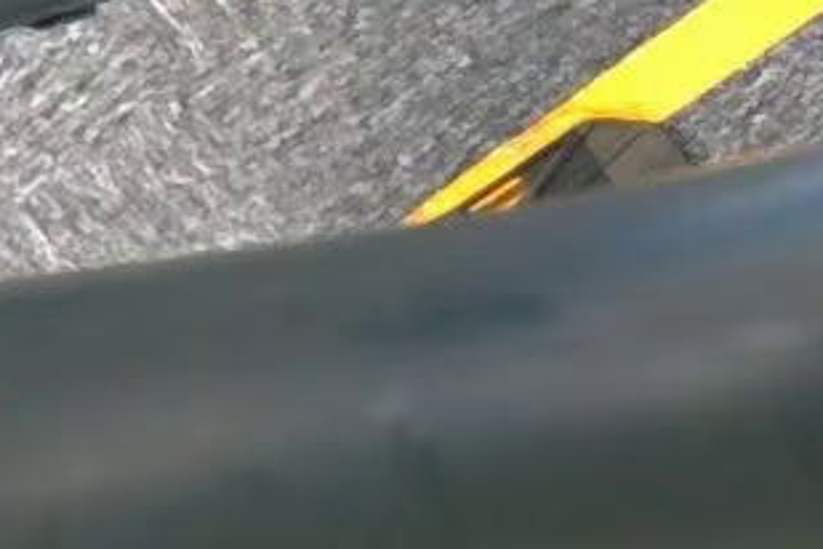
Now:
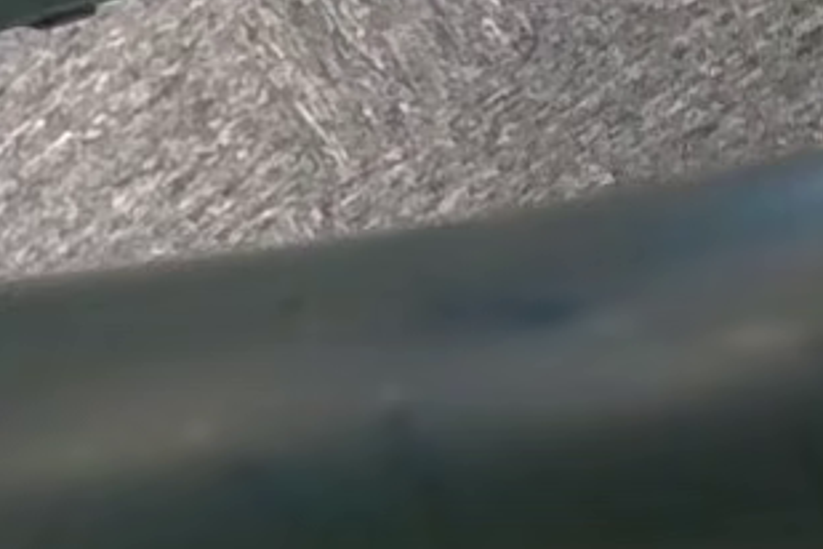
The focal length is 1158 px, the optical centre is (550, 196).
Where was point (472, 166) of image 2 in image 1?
[331, 53]
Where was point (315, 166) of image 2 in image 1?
[171, 59]
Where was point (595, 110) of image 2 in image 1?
out of view
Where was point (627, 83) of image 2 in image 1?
out of view
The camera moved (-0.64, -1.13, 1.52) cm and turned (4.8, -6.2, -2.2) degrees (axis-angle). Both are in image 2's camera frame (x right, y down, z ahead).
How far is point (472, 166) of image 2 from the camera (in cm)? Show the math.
Match in image 1: (331, 53)
Lens distortion: small
Corrected for the turn = (331, 53) rotated by (-4.8, 6.2, 2.2) degrees = (463, 146)
Shift in y = 146 - 166 = -20 px
Pixels from centre = 146 - 196 = -50 px
Depth = (focal length * move down - pixels from centre * move ahead) / shift = (1158 * (-1.13) - (-50) * 1.52) / (-20) = (-1308.54 - (-76)) / (-20) = -1232.54 / (-20) = 61.6 cm
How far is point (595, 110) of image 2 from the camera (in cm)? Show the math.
Match in image 1: out of view, so can't triangulate
Estimated depth ≈ 59.8 cm
